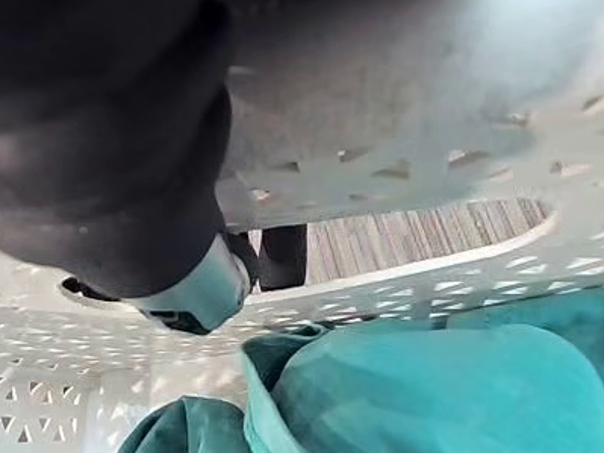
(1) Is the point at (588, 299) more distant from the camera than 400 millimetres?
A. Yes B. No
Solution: B
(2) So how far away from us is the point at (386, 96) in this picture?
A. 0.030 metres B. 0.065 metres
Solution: B
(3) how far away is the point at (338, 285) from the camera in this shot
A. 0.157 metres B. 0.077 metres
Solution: A
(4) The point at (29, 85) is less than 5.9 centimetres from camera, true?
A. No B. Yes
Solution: B
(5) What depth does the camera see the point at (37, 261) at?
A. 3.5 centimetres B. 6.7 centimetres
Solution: B
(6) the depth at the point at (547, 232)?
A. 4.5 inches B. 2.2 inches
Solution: A
